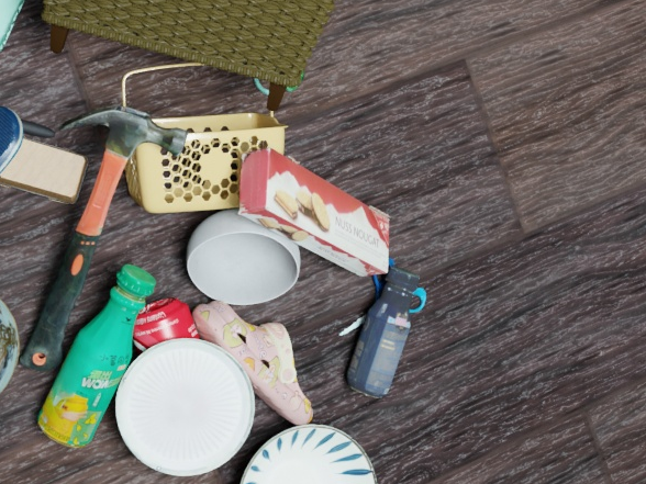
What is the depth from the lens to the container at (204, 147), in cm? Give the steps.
Opposite edges: (135, 150), (284, 150)
True size parallel to the image plane ≈ 17.6 cm
Size in pixels = 284 − 135 = 149 px
Focal length ≈ 1010 px
Distance = focal length × true size ÷ size in pixels = 1010 × 17.6 ÷ 149 = 119.3 cm
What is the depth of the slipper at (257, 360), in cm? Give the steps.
Opposite edges: (198, 304), (310, 422)
True size parallel to the image plane ≈ 19.5 cm
Size in pixels = √((310 − 198)² + (422 − 304)²) = 163 px
Distance = focal length × true size ÷ size in pixels = 1010 × 19.5 ÷ 163 = 120.8 cm
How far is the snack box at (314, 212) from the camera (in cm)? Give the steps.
Opposite edges: (240, 172), (389, 253)
True size parallel to the image plane ≈ 19.9 cm
Size in pixels = √((389 − 240)² + (253 − 172)²) = 170 px
Distance = focal length × true size ÷ size in pixels = 1010 × 19.9 ÷ 170 = 118.2 cm
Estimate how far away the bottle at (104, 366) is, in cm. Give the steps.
Opposite edges: (142, 268), (56, 441)
True size parallel to the image plane ≈ 21.9 cm
Size in pixels = √((142 − 56)² + (441 − 268)²) = 193 px
Distance = focal length × true size ÷ size in pixels = 1010 × 21.9 ÷ 193 = 114.6 cm
